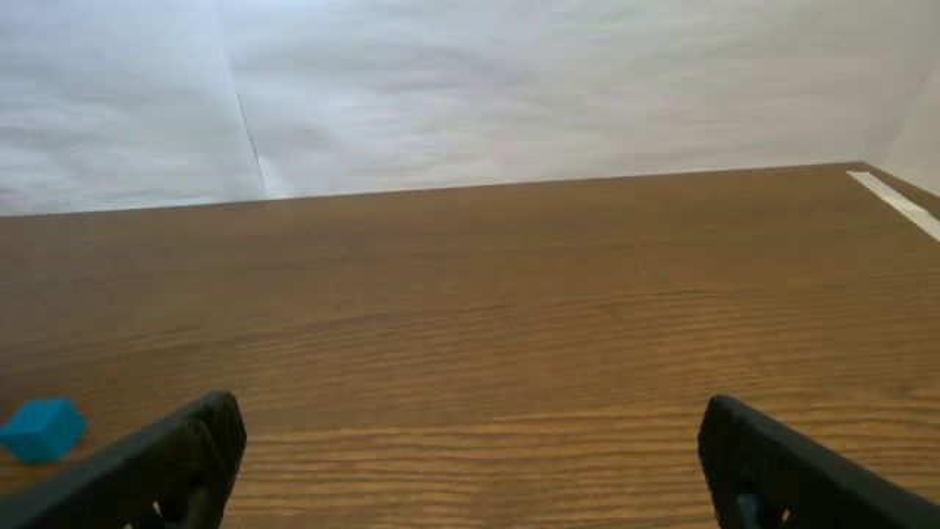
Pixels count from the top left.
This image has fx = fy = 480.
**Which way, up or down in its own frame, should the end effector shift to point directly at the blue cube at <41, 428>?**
down

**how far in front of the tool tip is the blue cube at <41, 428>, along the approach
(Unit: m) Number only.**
0.132

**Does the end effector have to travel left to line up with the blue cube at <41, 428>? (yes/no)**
yes

